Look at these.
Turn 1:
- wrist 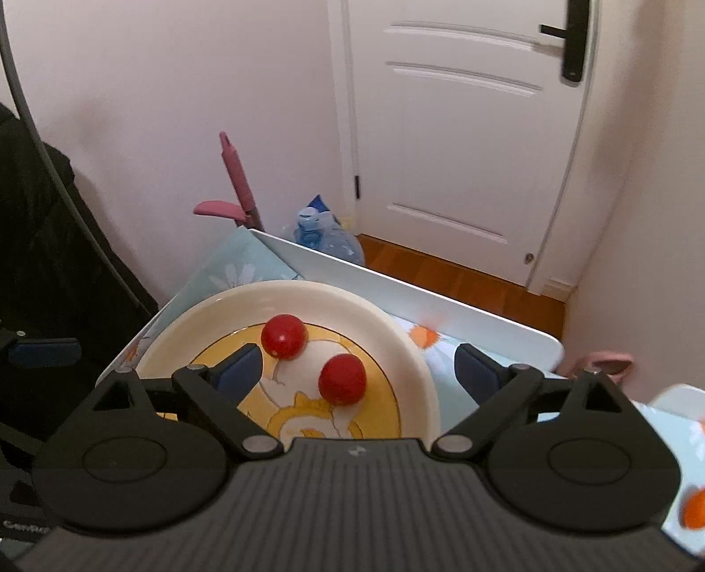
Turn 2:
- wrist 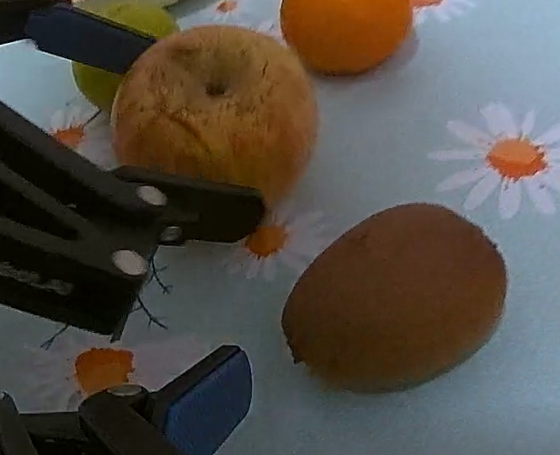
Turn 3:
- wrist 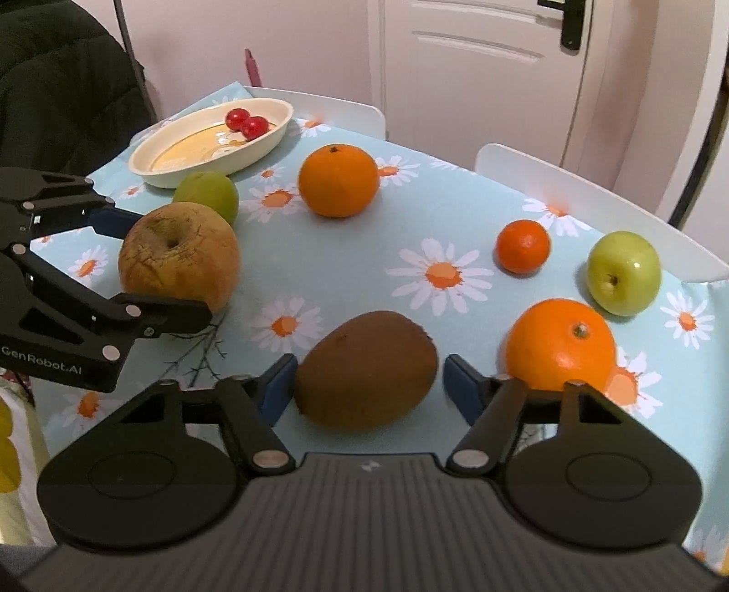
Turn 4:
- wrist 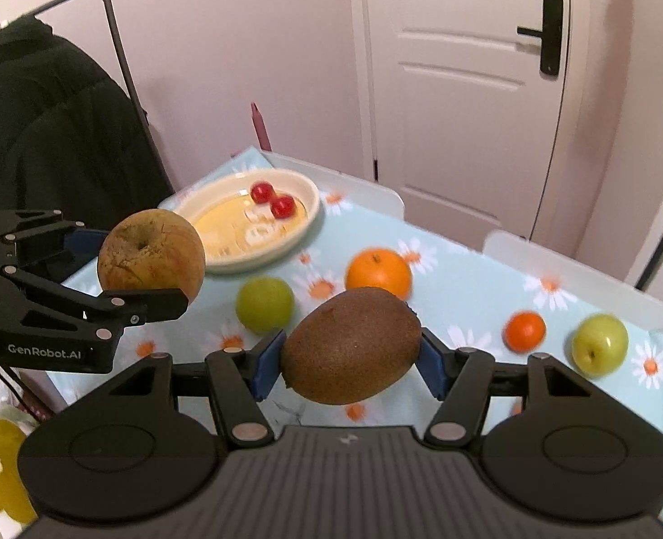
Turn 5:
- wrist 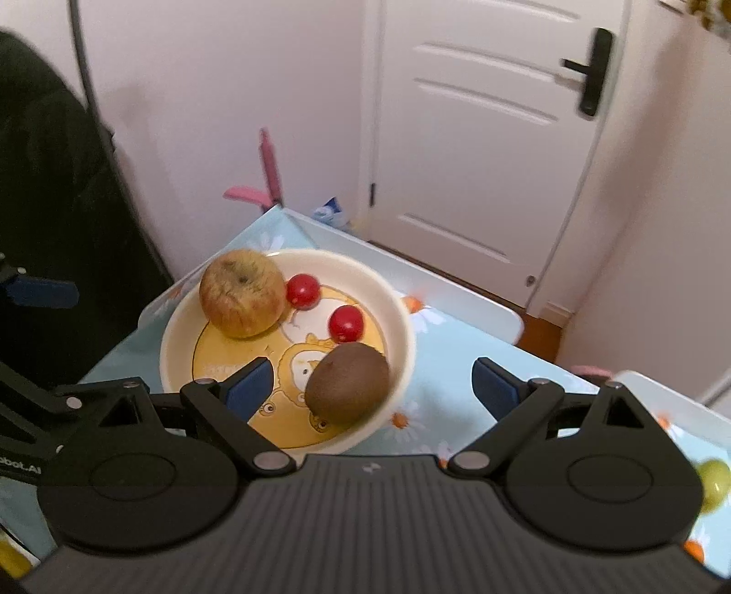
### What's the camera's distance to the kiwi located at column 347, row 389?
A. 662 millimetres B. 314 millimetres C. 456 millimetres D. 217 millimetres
D. 217 millimetres

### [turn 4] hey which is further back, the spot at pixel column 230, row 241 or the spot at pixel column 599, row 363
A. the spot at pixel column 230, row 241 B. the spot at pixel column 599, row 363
A. the spot at pixel column 230, row 241

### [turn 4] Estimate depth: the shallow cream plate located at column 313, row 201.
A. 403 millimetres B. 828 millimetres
A. 403 millimetres

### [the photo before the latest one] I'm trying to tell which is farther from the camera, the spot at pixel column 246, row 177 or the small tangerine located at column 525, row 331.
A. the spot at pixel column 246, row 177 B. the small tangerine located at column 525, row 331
A. the spot at pixel column 246, row 177

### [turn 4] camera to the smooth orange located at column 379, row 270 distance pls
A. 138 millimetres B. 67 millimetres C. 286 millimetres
C. 286 millimetres

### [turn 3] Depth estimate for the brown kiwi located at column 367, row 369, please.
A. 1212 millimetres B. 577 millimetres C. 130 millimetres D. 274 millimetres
C. 130 millimetres

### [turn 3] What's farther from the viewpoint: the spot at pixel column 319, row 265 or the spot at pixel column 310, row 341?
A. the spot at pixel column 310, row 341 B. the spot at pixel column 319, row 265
B. the spot at pixel column 319, row 265

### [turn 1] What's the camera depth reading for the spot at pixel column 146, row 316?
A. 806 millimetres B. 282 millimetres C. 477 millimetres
C. 477 millimetres

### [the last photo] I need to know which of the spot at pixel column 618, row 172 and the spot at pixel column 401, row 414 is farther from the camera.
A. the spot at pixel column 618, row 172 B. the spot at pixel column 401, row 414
A. the spot at pixel column 618, row 172

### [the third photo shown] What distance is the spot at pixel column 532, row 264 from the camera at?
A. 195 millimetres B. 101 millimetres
A. 195 millimetres

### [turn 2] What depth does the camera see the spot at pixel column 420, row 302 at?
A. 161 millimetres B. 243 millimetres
A. 161 millimetres

